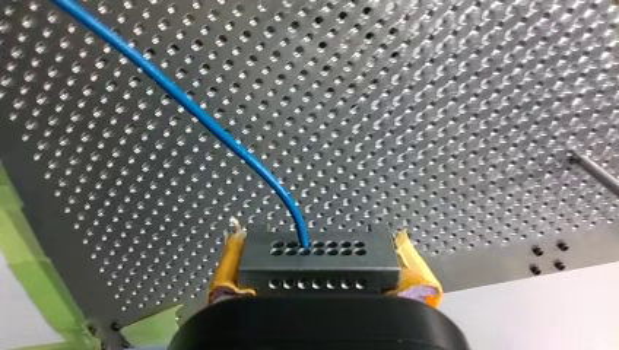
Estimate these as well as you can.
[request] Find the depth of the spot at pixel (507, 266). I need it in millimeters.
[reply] 522 millimetres
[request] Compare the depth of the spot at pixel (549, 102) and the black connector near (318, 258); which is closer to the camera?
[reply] the black connector near (318, 258)
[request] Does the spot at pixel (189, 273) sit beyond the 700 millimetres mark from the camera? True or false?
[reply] false
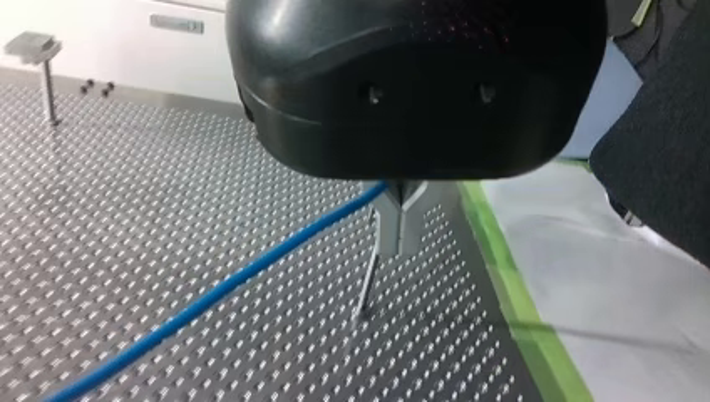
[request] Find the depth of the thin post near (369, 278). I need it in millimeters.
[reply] 461 millimetres
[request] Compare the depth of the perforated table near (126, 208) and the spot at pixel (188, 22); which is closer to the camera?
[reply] the perforated table near (126, 208)
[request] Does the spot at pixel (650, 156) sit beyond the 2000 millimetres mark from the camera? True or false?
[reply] false
